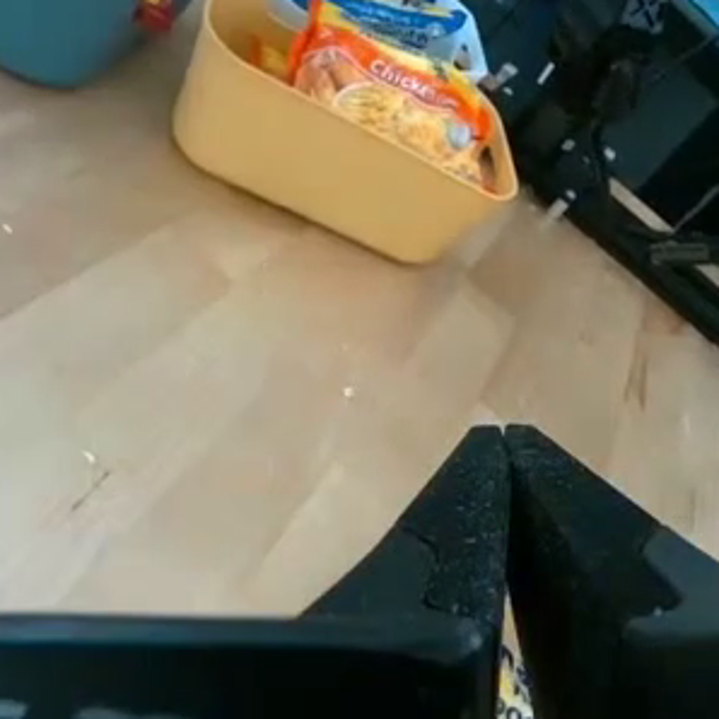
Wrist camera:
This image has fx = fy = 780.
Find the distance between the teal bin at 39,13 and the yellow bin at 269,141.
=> 12.6 cm
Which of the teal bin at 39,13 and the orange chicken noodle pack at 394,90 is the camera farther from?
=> The orange chicken noodle pack is the more distant one.
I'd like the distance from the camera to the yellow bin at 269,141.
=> Roughly 43.3 cm.
